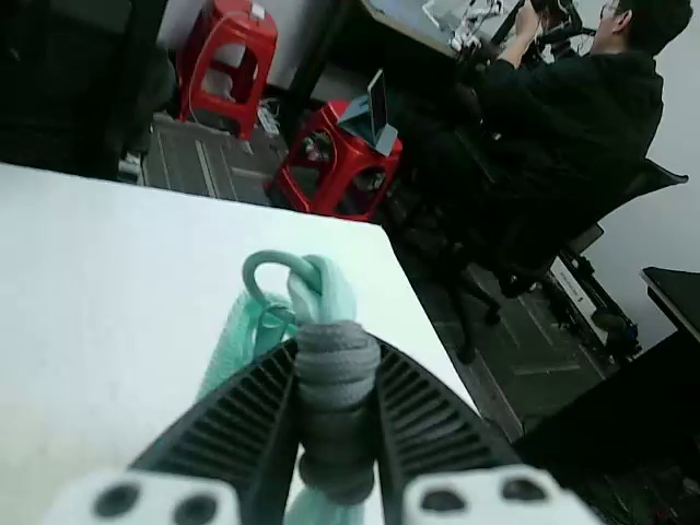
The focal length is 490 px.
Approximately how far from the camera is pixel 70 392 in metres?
0.357

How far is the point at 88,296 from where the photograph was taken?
0.416 meters

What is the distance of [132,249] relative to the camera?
47.4cm

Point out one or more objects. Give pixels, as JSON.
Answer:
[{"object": "pouch", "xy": [318, 287]}]

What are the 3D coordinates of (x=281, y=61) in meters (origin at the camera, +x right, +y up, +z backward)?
(-0.346, 0.886, -2.180)

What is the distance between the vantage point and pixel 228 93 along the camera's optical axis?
2074mm

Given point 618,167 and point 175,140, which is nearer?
point 618,167

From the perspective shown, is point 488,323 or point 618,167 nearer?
point 618,167

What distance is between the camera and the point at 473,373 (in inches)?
72.61

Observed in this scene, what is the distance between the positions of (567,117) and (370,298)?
110.6cm

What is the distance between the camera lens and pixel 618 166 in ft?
4.644

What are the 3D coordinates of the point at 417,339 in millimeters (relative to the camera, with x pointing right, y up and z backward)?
(69, -93, -598)

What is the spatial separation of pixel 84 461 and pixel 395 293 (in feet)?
1.291

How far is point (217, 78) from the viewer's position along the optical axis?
2022 millimetres

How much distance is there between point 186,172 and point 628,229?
2.152 metres

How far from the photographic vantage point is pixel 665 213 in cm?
241.4

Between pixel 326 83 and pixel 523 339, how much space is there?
1.425 meters

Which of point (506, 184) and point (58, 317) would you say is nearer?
point (58, 317)
